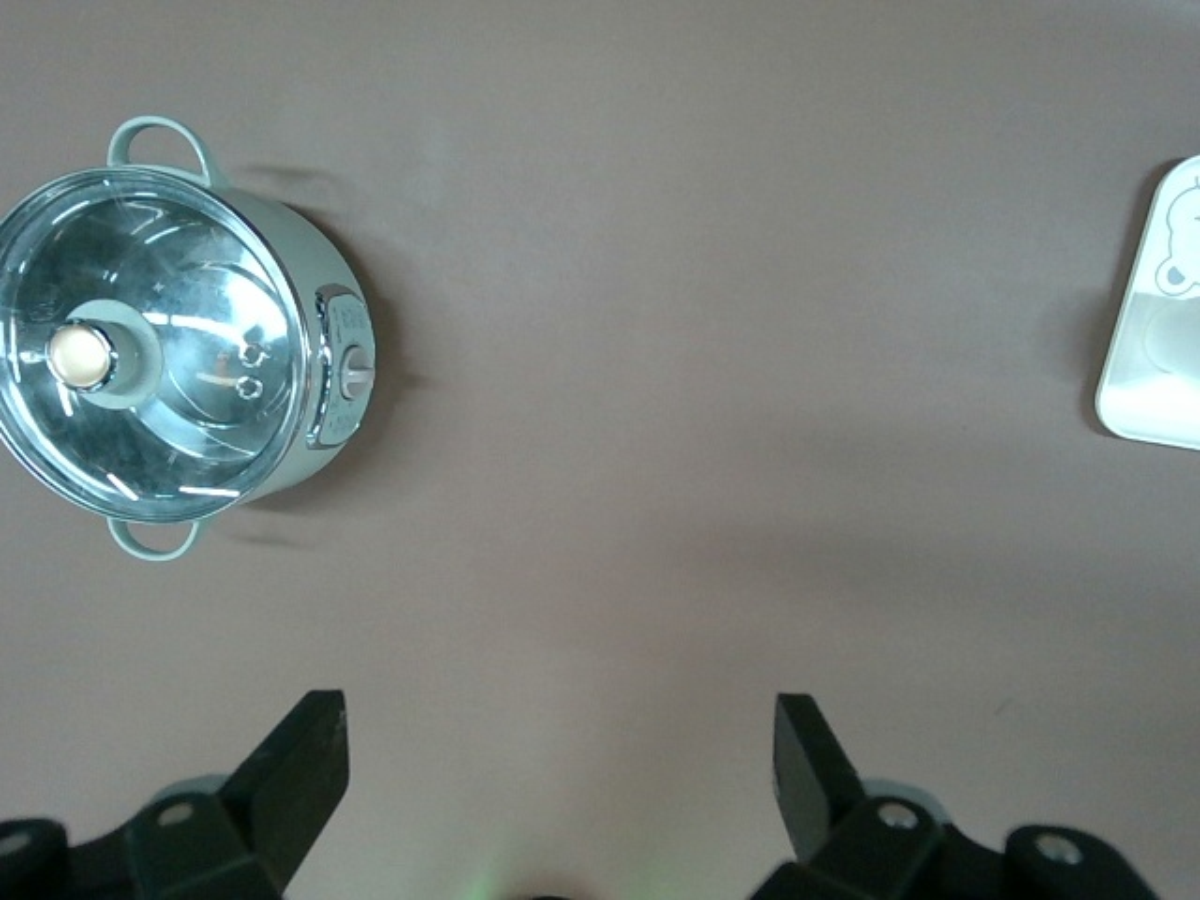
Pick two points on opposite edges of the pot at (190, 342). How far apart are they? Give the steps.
Actual size ~ 26.1 cm
Edges: (15, 454), (311, 227)
Apparent size = sqrt((311 - 15)**2 + (454 - 227)**2) = 373 px
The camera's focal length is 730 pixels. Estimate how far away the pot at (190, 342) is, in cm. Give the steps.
Distance from the camera = focal length * actual size / apparent size = 730 * 26.1 / 373 = 51.1 cm
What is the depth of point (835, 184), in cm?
57.4
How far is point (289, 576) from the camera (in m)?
0.661
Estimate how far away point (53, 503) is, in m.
0.659
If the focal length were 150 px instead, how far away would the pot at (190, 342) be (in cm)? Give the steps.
Distance from the camera = focal length * actual size / apparent size = 150 * 26.1 / 373 = 10.5 cm
